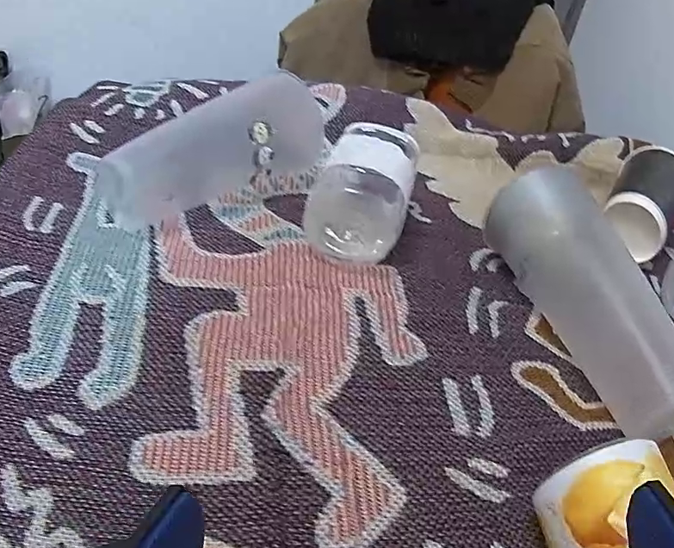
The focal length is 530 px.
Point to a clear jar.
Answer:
[361,202]

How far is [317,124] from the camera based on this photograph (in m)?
0.383

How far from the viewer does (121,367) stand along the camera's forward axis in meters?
0.254

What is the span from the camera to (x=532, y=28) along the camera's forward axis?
84.7cm

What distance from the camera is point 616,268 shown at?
29.2 cm

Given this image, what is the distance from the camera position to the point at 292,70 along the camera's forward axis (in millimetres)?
1015

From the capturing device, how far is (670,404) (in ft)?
0.752

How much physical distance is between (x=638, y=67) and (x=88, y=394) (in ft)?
5.308

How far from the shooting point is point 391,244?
0.348m

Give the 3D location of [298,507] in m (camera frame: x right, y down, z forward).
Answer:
(-0.019, 0.098, 0.209)

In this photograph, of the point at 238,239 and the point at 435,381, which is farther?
the point at 238,239

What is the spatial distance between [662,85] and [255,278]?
1.401 m

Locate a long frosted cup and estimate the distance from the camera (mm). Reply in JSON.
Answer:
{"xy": [594, 297], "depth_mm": 285}

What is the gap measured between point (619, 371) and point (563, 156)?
0.325 m

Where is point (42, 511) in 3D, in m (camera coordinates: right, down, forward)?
(-0.131, 0.095, 0.186)

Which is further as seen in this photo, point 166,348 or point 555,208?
point 555,208

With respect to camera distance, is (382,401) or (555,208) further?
(555,208)

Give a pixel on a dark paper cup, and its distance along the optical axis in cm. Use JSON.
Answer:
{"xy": [650, 198], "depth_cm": 40.8}

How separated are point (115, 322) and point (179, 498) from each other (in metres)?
0.198

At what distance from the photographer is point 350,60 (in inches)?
38.72
